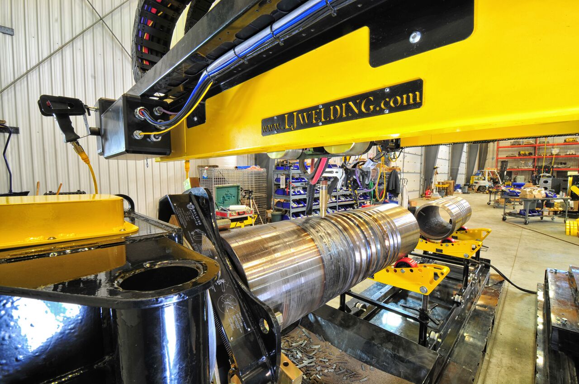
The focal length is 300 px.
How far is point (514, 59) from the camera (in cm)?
45.7
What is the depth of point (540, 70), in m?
0.44
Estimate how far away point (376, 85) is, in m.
0.57
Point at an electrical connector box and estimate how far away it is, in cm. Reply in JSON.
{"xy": [126, 129], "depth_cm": 92.4}
